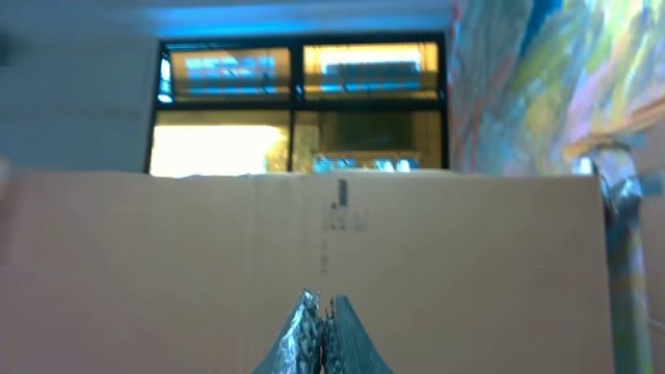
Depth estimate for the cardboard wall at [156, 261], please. Approx. 0.87 metres
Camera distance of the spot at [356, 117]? Approx. 2.92 metres
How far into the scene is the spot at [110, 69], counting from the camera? Approx. 3.02 metres
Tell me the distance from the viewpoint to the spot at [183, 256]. Approx. 0.86 metres
